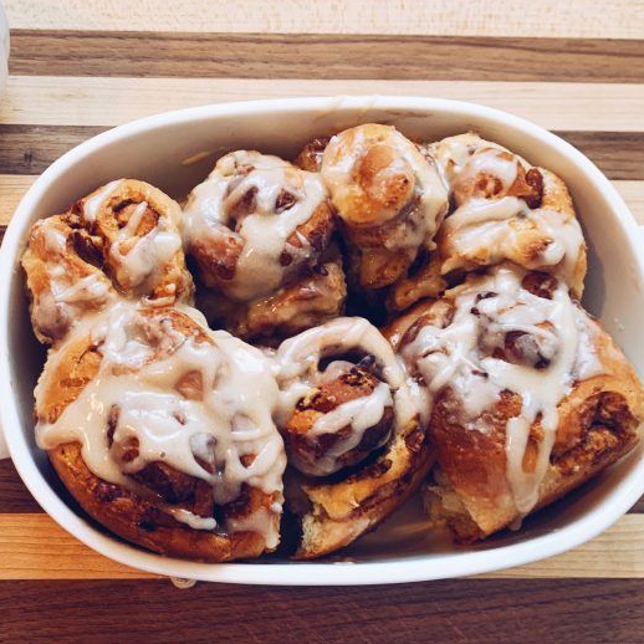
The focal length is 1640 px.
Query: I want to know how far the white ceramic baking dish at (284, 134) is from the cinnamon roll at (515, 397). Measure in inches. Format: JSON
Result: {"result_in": 5.6}
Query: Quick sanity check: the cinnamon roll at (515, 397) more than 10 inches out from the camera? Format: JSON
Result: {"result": true}
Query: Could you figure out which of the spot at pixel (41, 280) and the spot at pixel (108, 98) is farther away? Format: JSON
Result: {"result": "spot at pixel (108, 98)"}
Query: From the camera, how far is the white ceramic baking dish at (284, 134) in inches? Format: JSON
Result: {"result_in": 26.1}
